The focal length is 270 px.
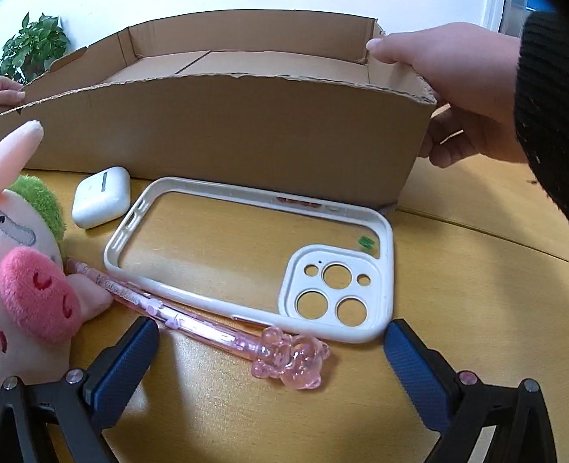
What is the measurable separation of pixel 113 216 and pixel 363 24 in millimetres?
413

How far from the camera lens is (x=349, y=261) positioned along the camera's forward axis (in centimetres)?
13.8

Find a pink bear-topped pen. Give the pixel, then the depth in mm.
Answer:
(199, 323), 111 mm

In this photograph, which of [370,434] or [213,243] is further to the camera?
[213,243]

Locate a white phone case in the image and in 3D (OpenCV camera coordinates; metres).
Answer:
(259, 262), at (-0.013, 0.016, 0.136)

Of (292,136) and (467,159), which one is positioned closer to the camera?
(292,136)

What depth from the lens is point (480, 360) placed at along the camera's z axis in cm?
10.2

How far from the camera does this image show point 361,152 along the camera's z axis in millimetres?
122

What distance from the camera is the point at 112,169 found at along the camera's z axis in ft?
0.49

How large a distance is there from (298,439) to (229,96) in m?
0.15

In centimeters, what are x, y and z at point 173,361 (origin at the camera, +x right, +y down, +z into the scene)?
(-4.9, 5.8, 10.1)

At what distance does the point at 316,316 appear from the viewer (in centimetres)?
11.9

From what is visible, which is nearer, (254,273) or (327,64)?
(254,273)

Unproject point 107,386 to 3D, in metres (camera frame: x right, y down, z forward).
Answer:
(-0.054, 0.047, 0.058)

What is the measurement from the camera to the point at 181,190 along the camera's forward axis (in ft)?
0.54

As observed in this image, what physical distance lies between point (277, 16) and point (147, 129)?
341 mm

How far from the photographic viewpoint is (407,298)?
0.414 feet

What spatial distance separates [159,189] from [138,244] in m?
0.04

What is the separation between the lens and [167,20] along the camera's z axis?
32.3 centimetres

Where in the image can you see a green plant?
(30, 49)
